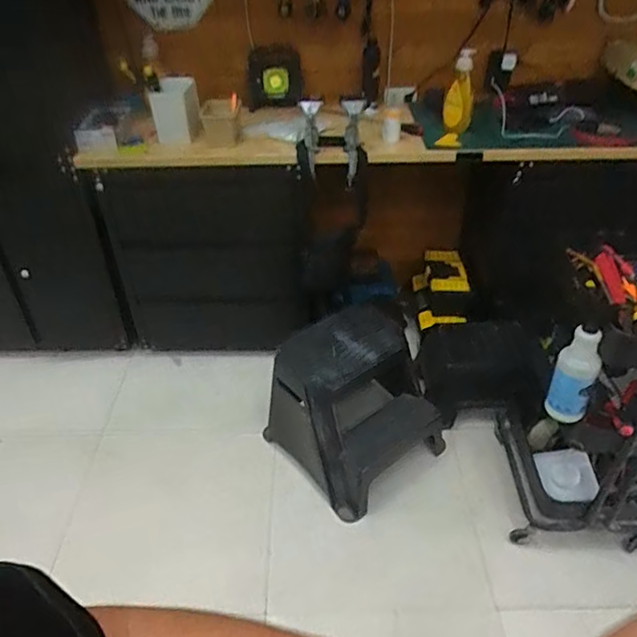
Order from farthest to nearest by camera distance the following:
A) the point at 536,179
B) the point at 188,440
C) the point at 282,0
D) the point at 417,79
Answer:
the point at 188,440 > the point at 417,79 > the point at 536,179 > the point at 282,0

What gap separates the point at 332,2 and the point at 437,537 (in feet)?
5.366

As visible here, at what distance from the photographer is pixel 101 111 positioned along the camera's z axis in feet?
5.386

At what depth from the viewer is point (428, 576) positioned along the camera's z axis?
5.233ft

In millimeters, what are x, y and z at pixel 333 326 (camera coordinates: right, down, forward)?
(44, 25, 1626)

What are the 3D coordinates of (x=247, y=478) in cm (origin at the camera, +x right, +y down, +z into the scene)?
(-25.7, 58.0, 196.6)

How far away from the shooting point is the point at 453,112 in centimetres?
163.1

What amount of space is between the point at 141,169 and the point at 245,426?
964 mm

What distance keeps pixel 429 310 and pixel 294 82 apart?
3.256 feet

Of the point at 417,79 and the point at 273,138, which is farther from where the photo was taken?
the point at 417,79

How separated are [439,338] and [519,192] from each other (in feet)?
1.867

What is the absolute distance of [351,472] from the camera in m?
1.640

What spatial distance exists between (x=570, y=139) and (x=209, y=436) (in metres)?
1.610

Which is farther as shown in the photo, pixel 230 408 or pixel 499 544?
pixel 230 408

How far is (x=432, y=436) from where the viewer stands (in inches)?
68.69

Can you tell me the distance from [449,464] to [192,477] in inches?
37.26

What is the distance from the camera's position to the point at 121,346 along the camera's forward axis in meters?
2.410

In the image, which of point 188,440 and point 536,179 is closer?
point 536,179

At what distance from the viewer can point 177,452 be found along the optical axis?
208.2cm

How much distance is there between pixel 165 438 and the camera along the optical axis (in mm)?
2100

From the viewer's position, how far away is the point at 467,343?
1.881 metres

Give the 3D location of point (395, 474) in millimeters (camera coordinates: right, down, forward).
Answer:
(238, 480, 1670)

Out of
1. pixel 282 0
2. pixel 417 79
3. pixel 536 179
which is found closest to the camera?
pixel 282 0
